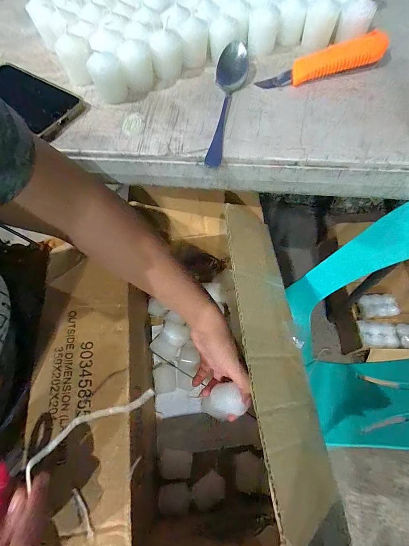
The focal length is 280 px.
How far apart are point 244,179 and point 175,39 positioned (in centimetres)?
19.1

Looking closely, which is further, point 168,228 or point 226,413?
point 168,228

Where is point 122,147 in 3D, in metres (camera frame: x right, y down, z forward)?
(-0.091, -0.139, 0.307)

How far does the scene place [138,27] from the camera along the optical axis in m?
0.327

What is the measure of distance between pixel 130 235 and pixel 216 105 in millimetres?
184

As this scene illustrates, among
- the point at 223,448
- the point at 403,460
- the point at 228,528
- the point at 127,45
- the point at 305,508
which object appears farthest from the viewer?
the point at 403,460

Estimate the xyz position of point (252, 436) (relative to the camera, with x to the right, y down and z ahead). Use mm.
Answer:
(77, 260, 440)

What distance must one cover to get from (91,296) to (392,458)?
0.906 meters

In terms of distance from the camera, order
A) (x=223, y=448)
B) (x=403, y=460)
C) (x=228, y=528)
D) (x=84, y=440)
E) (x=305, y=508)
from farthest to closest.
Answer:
(x=403, y=460)
(x=223, y=448)
(x=228, y=528)
(x=84, y=440)
(x=305, y=508)

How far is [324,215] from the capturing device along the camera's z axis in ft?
3.855

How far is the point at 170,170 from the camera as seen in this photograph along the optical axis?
0.311 m

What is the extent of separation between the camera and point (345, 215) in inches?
44.79

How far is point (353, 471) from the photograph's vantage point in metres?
0.750

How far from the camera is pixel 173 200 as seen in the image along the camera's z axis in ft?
1.282

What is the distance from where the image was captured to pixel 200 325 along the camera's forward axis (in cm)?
34.0

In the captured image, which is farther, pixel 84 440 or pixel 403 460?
pixel 403 460

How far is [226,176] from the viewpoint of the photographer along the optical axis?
306 mm

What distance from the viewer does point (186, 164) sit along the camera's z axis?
30.2 cm

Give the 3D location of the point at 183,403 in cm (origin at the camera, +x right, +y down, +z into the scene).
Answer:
(-3.5, 22.3, 47.2)

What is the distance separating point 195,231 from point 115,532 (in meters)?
0.335

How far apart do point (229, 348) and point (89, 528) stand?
0.687ft

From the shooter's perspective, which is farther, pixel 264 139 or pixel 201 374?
pixel 201 374

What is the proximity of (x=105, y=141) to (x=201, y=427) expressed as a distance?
44.0 cm
